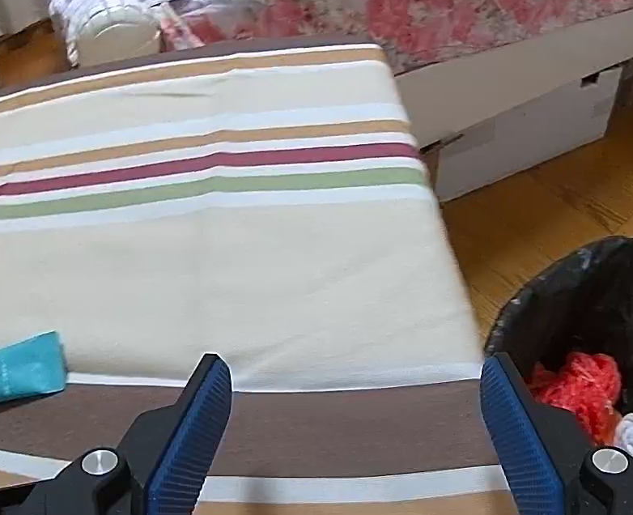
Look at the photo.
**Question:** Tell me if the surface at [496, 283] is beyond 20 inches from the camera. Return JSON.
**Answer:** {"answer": true}

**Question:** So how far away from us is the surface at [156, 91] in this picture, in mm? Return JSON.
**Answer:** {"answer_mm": 299}

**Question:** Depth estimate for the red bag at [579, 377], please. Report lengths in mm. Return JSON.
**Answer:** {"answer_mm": 272}

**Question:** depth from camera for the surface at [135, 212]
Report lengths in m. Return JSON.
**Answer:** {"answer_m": 0.218}

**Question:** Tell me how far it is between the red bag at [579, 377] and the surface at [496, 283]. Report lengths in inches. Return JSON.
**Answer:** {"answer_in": 27.9}

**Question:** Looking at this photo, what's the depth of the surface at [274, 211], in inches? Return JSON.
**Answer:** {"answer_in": 8.2}

